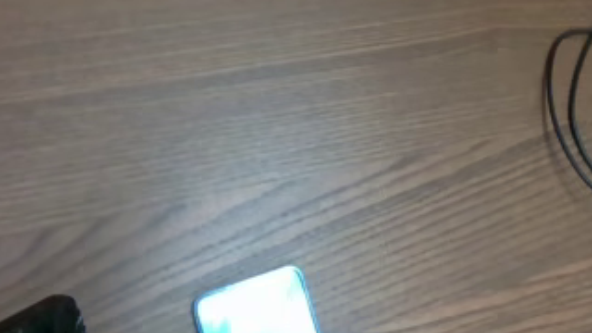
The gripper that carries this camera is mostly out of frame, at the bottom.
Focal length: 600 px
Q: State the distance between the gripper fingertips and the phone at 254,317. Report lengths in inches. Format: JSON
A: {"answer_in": 13.4}
